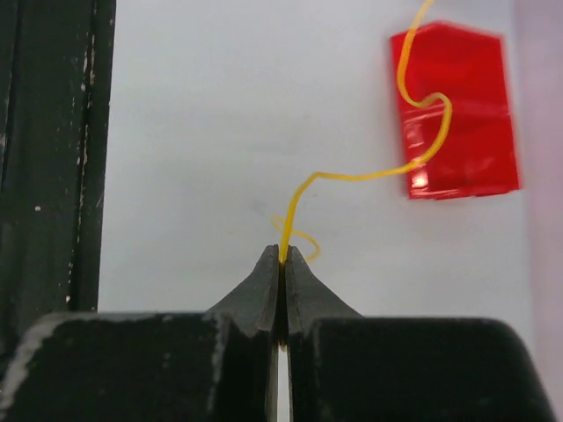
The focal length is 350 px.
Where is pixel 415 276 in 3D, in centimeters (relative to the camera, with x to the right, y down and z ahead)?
(19.4, 9.5, 51.2)

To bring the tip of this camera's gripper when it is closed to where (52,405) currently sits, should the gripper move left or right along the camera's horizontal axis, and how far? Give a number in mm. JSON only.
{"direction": "left", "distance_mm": 19}

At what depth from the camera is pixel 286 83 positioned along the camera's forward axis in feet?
1.473

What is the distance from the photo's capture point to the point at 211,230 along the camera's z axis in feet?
1.297

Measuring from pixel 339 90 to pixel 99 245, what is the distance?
14.22 inches

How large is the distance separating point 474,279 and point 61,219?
59.0 centimetres

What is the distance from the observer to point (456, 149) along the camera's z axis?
0.568m

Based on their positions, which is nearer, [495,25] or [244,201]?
[244,201]

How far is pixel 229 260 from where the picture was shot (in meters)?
0.401

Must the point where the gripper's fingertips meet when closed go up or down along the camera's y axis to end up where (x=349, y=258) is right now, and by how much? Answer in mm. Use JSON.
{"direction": "down", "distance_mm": 45}

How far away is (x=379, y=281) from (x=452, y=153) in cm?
25.4

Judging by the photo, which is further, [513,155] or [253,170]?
[513,155]

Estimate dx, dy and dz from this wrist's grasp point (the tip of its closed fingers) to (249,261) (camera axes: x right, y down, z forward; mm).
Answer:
(-42, 41, 261)

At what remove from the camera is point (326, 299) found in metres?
0.087

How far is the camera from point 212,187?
400 mm

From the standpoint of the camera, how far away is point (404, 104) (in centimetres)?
49.2

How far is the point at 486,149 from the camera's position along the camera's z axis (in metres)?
0.550

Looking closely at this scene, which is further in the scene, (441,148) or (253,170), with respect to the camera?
(441,148)

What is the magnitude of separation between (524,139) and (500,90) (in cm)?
18.8

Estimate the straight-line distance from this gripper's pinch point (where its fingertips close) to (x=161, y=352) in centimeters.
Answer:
11.8

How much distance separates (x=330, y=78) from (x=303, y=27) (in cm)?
7.7

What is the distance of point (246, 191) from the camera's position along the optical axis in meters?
0.416

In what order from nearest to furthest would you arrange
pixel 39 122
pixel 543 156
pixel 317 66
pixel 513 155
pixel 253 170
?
pixel 39 122
pixel 253 170
pixel 317 66
pixel 513 155
pixel 543 156

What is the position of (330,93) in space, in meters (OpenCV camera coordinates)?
(0.062, -0.166, 0.476)

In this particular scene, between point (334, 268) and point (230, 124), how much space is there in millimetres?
227

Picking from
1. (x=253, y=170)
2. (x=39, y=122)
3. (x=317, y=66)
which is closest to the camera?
(x=39, y=122)

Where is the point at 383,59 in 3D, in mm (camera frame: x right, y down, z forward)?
(149, -234, 521)
